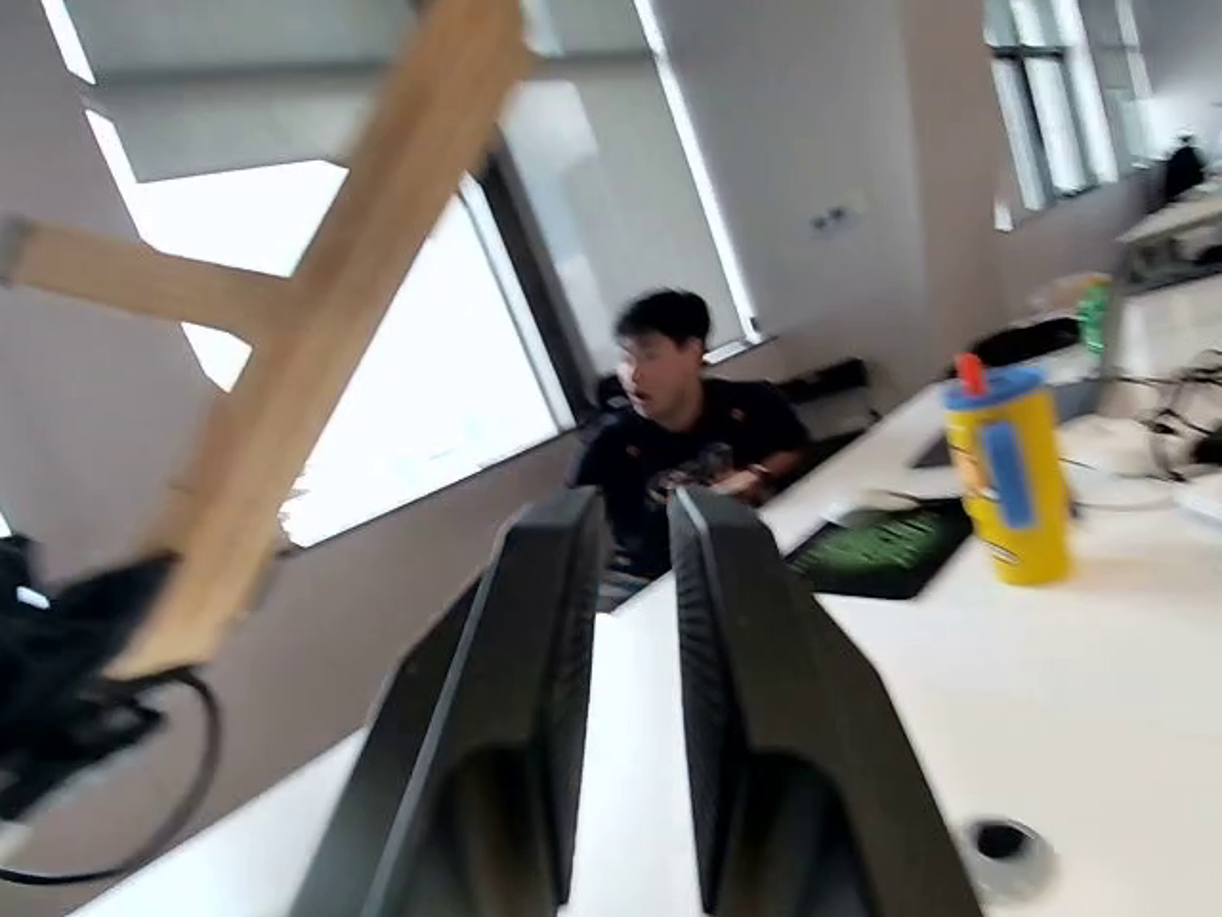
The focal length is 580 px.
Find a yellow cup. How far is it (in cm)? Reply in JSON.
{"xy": [1003, 428], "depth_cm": 51.1}
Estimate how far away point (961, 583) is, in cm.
62.0
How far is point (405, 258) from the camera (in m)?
0.19
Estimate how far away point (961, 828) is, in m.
0.36
